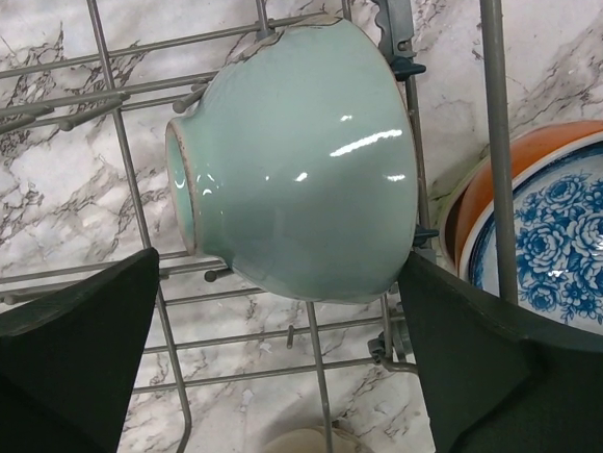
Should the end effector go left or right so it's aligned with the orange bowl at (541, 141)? I'm going with right.
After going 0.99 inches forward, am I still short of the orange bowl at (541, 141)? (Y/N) Y
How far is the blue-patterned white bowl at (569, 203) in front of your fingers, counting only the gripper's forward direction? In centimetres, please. Approx. 5.4 centimetres.
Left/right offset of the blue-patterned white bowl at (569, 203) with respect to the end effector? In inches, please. Estimate: 5.8 inches to the right.
